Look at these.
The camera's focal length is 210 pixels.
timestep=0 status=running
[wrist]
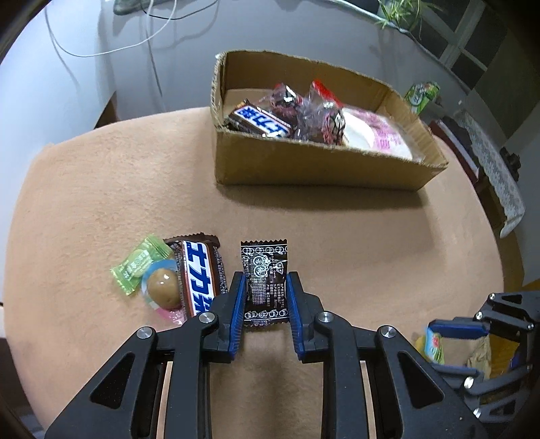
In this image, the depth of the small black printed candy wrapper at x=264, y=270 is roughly 4.7in.
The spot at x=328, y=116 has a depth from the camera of 6.0in.
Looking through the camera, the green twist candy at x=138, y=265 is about 5.0in away.
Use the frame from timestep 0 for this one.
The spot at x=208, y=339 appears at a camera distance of 2.7in.
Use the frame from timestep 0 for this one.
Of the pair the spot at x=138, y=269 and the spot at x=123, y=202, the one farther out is the spot at x=123, y=202.
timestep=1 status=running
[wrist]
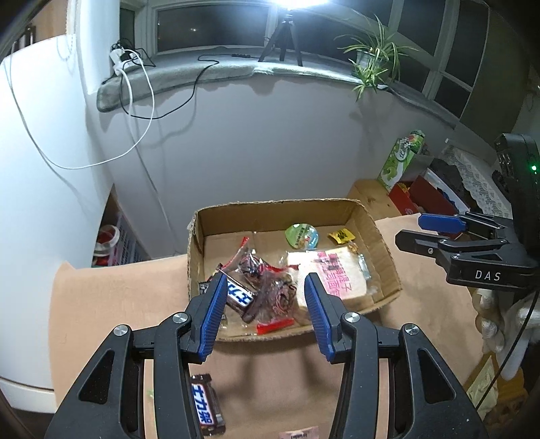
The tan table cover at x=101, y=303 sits 8.5in from the camera.
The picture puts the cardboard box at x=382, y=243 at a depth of 10.5in.
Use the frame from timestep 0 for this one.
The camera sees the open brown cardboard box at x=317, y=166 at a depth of 5.8in.
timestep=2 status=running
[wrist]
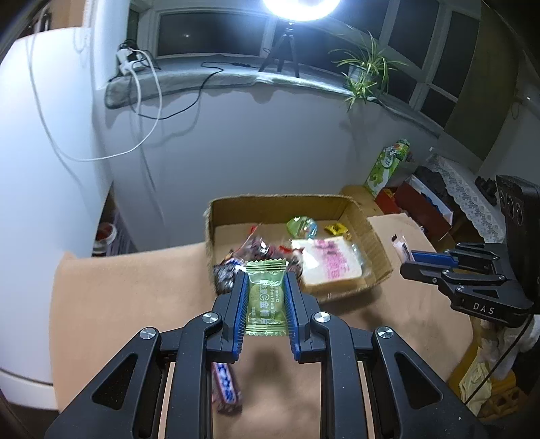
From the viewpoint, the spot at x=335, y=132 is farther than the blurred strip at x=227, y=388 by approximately 20.2in.
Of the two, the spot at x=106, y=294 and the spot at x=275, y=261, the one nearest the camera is the spot at x=275, y=261.
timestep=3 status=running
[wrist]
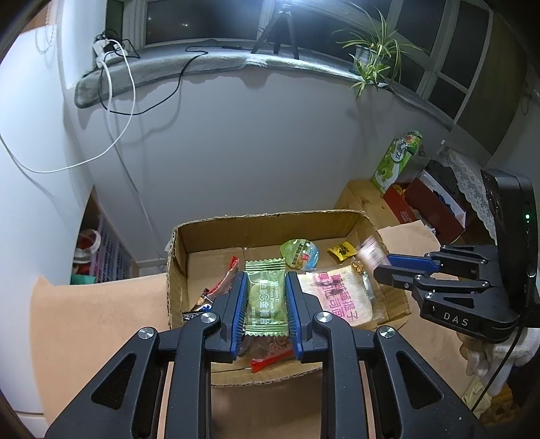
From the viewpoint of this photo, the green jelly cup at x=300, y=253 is 10.3in away.
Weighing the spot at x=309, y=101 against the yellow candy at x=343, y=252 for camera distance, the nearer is the yellow candy at x=343, y=252.
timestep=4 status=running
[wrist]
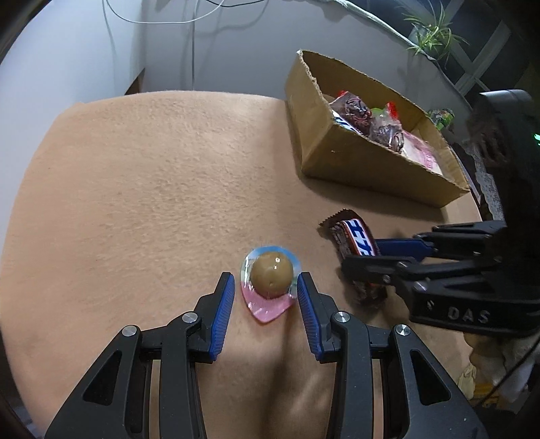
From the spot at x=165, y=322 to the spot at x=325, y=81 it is 12.2in.
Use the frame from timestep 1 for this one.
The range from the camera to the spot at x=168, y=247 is 35.2in.
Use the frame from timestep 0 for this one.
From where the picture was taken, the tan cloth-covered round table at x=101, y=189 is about 5.8in away.
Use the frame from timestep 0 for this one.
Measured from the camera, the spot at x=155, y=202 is 6.0in away.
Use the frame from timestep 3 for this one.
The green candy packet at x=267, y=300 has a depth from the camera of 4.4in.
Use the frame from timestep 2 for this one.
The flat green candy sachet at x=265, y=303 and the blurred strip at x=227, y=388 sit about 5.9in from each other.
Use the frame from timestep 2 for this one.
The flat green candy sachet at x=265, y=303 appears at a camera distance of 4.4in.
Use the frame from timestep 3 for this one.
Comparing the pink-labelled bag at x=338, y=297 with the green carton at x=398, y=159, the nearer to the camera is the pink-labelled bag.
